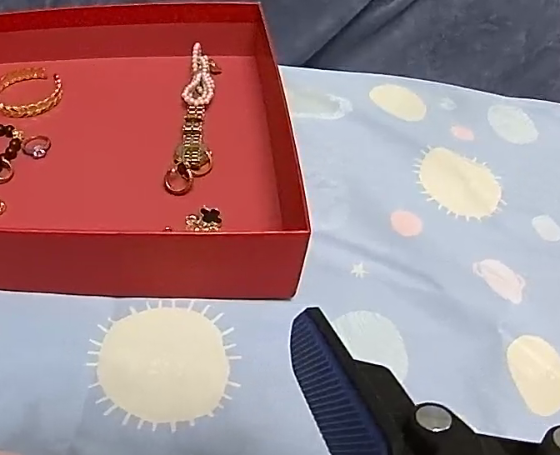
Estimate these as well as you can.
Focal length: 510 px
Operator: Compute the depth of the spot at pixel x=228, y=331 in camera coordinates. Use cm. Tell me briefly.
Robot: In this image, the depth of the spot at pixel x=228, y=331 is roughly 24.4cm.
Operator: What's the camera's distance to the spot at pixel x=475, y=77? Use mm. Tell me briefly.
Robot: The spot at pixel x=475, y=77 is at a depth of 820mm.
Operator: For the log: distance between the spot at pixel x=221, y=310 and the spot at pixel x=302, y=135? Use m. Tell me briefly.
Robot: The estimated distance from the spot at pixel x=302, y=135 to the spot at pixel x=221, y=310 is 0.150m.
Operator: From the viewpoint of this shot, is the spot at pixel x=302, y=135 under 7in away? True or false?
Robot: false
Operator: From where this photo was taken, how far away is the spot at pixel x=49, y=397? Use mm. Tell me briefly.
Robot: Relative to the camera, the spot at pixel x=49, y=397 sits at a depth of 205mm.
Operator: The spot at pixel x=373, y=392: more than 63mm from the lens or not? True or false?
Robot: true
